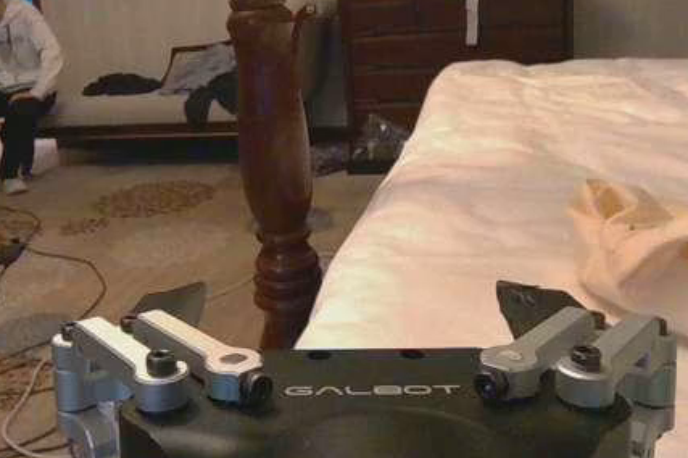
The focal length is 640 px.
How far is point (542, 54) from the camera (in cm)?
318.7
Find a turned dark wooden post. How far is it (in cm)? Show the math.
Position in the image: (271, 115)
Edge pixels: (235, 51), (293, 45)
Size in pixels = √((293 − 235)² + (51 − 45)²) = 58 px
True size ≈ 7.7 cm
Distance = focal length × true size / size in pixels = 640 × 7.7 / 58 = 85.0 cm
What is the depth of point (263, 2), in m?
0.82
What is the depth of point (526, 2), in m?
3.15
